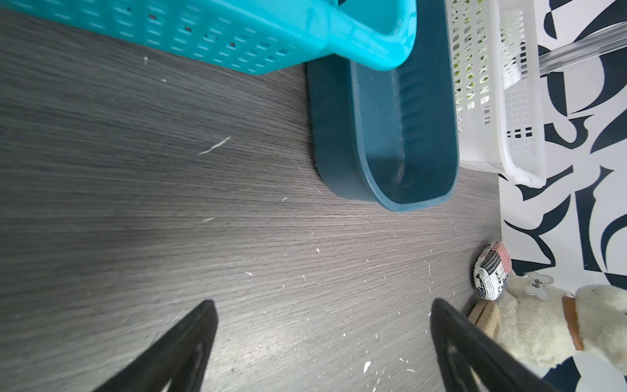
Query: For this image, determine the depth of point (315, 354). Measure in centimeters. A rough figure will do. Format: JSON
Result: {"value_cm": 19}
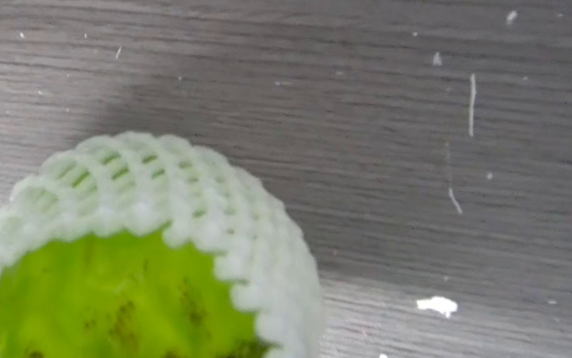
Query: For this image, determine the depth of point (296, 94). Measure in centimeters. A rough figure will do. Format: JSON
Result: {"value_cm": 15}
